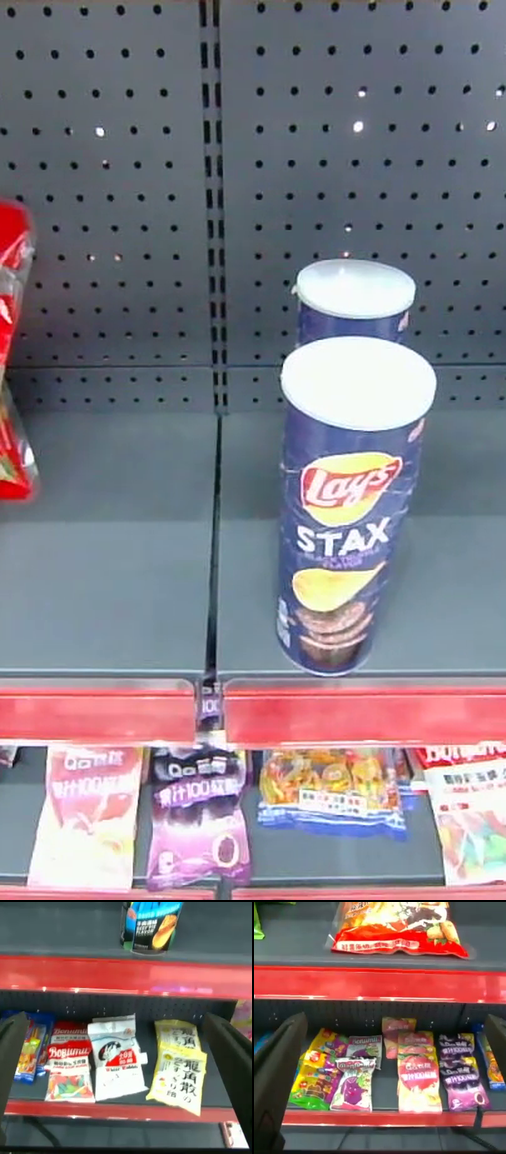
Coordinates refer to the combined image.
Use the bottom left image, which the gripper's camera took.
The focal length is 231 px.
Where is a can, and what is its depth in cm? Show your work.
Location: (151, 927)
Edges: (121, 928), (175, 928)
Size in the image = 175 - 121 = 54 px
Actual size ≈ 6.0 cm
Depth = focal length × actual size / size in the image = 231 × 6.0 / 54 = 25.7 cm
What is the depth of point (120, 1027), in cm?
67.4
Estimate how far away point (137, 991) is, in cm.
27.8
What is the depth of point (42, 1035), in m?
0.681
